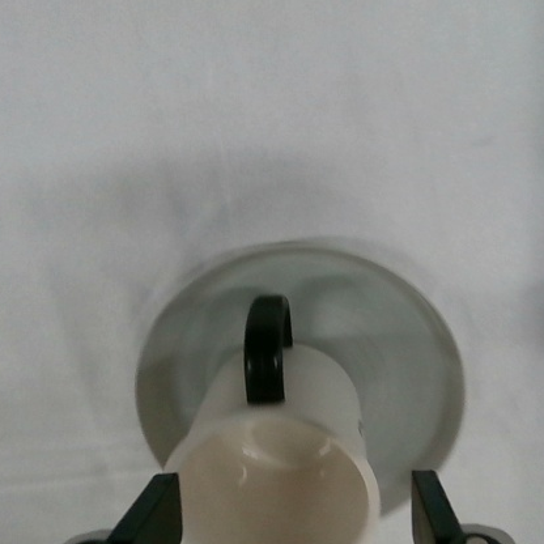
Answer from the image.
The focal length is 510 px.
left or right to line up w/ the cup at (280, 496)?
Pretty sure it's left.

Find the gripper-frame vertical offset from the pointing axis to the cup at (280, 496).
Move 2.1 inches down.

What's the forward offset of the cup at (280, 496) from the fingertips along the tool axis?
The cup at (280, 496) is 3.8 inches ahead.

